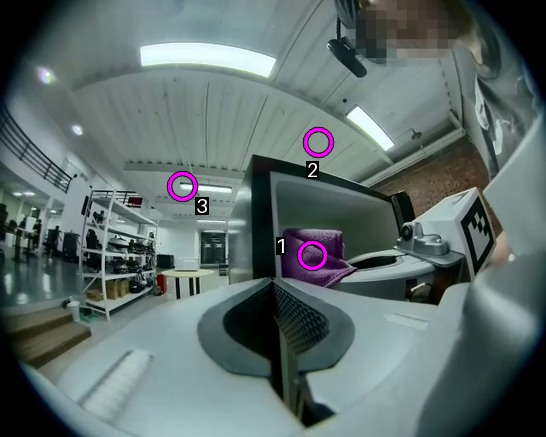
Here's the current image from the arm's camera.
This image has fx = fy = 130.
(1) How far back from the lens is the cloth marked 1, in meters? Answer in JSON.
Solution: {"answer_m": 0.12}
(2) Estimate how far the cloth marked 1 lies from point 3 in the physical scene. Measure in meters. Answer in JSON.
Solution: {"answer_m": 2.97}
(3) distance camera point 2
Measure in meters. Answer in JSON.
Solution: {"answer_m": 2.01}
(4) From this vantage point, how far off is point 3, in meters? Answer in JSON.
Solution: {"answer_m": 2.31}
